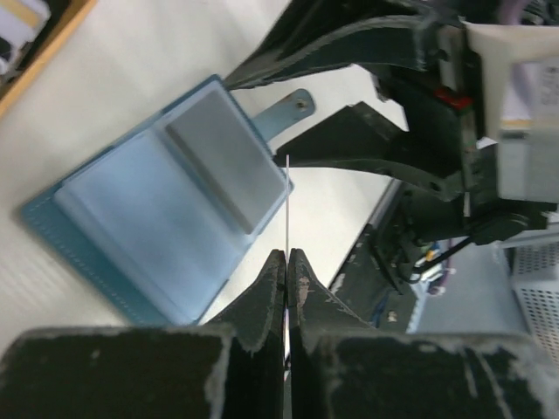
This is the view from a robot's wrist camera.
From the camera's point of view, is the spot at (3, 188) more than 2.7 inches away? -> yes
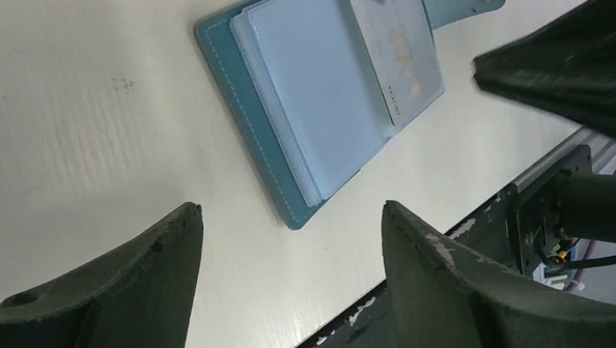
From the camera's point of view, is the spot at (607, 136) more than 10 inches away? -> no
